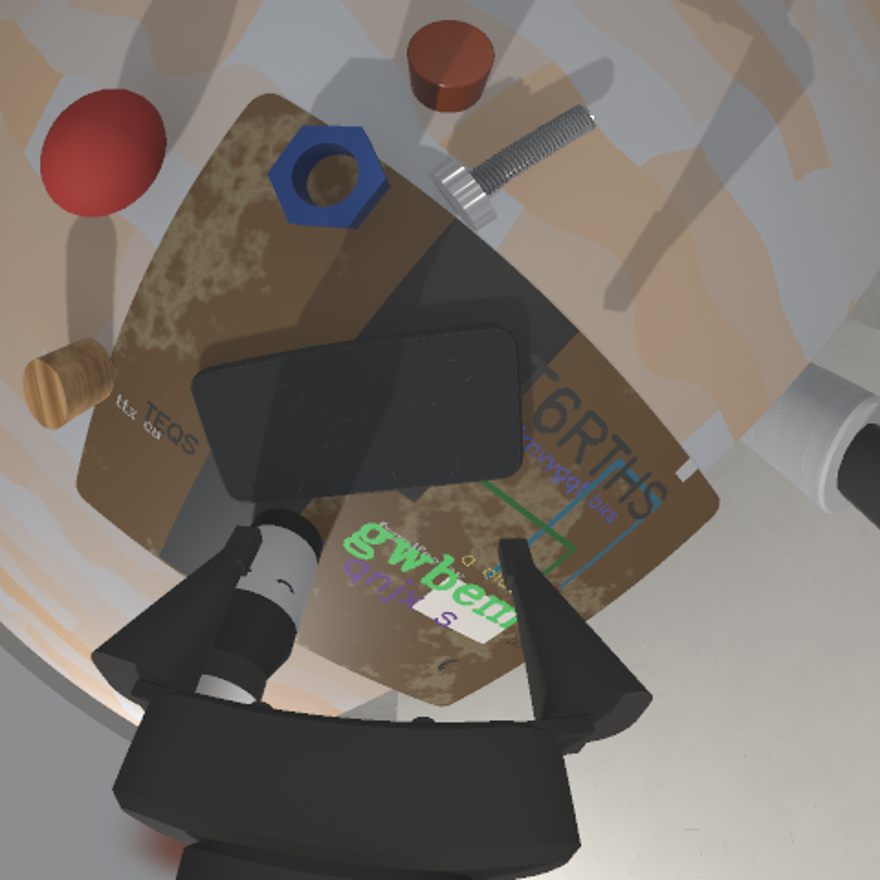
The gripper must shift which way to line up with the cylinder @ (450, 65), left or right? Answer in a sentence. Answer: From the hand's current position, the cylinder @ (450, 65) is to the right.
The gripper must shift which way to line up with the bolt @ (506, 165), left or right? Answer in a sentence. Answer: From the hand's current position, the bolt @ (506, 165) is to the right.
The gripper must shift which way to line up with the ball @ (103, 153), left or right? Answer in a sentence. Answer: From the hand's current position, the ball @ (103, 153) is to the left.
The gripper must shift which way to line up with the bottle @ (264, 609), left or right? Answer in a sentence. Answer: From the hand's current position, the bottle @ (264, 609) is to the left.
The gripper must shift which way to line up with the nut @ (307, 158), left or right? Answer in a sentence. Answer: From the hand's current position, the nut @ (307, 158) is to the left.
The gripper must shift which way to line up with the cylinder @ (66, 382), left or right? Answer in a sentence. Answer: From the hand's current position, the cylinder @ (66, 382) is to the left.
